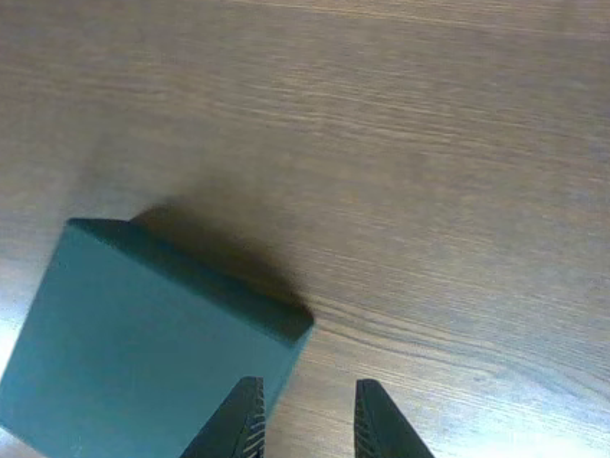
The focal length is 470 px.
How far is point column 358, row 202 from where the picture was taken? Give it in millimeters.
399 mm
In three-dimensional space, how far apart are point column 492, row 190 and point column 560, row 22? Give it in millimeters.
142 mm
So how far away from us is point column 499, row 186 in this picture? Give it in millimeters.
375 mm
In this image, which is closer: point column 308, row 81 or point column 235, row 378?
point column 235, row 378
Check whether the distance from the camera to point column 560, row 22 exceeds 200 mm. True or false?
true
If I'm looking through this camera, how far away is point column 389, row 441? Give it in millimeters.
66 mm
So how far is point column 499, row 186 from point column 358, row 202? Give it in millimeters.
114 mm
